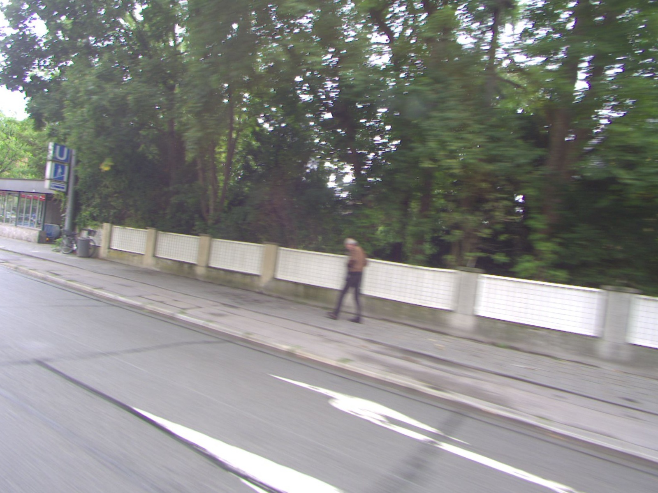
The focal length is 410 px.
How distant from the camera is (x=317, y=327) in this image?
8.44m

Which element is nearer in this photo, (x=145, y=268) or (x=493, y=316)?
(x=493, y=316)

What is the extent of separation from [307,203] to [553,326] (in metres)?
6.53

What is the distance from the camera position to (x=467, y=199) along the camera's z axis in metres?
9.71

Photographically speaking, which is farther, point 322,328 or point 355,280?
point 355,280

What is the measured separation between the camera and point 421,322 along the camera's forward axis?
967 cm

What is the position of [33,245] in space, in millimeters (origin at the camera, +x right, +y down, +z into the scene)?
(-13915, -34, 18583)

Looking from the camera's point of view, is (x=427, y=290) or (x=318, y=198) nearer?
(x=427, y=290)

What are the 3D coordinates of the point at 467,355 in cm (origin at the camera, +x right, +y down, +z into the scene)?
(256, 194, 756)

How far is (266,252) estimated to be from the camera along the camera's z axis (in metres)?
12.1

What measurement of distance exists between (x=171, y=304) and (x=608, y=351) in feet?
29.4

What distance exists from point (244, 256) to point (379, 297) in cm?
466

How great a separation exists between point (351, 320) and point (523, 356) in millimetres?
3587

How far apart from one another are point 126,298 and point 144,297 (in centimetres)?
49

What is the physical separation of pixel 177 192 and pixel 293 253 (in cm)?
538

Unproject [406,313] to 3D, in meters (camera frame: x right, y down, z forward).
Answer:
(1.86, 1.56, 9.87)

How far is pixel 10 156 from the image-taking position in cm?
4328

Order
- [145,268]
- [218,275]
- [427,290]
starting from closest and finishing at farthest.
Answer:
[427,290]
[218,275]
[145,268]

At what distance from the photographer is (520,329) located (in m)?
8.67

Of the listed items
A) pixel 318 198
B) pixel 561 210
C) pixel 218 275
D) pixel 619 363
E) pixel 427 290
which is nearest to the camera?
pixel 619 363

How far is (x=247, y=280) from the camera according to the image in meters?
12.4

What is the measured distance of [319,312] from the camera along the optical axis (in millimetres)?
10128

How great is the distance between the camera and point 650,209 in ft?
26.2
